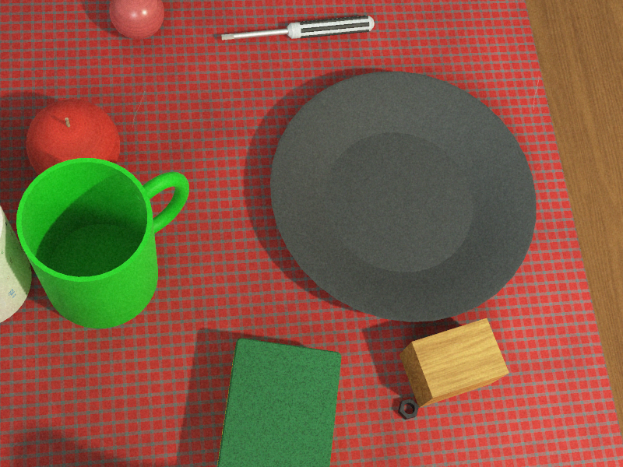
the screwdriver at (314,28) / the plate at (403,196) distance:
16 cm
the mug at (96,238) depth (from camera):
67 cm
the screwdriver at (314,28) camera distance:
75 cm
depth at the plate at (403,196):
72 cm
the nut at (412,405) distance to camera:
66 cm
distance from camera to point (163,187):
60 cm
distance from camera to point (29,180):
69 cm
